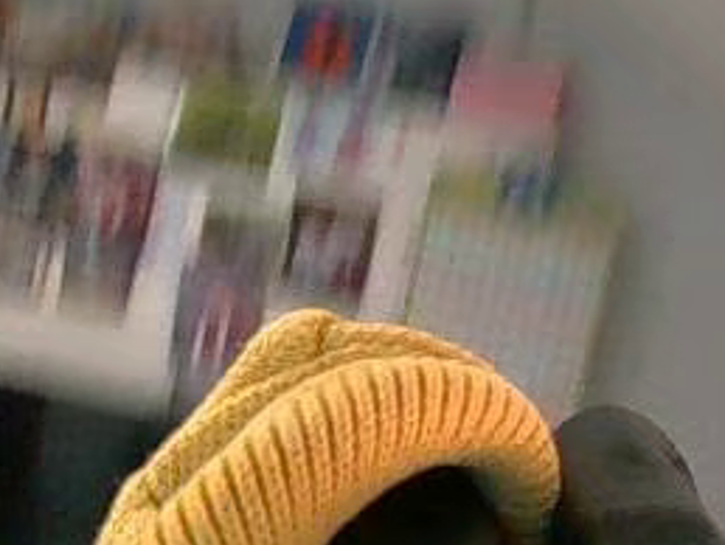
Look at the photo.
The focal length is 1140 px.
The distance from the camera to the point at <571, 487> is 0.076 m.
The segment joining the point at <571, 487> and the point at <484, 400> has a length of 0.010 m.
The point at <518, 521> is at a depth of 0.074 m.
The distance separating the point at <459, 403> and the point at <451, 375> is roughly 0.002 m.
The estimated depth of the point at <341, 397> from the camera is 0.065 m.
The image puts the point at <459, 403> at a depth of 0.070 m.
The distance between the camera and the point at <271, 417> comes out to 0.063 m.
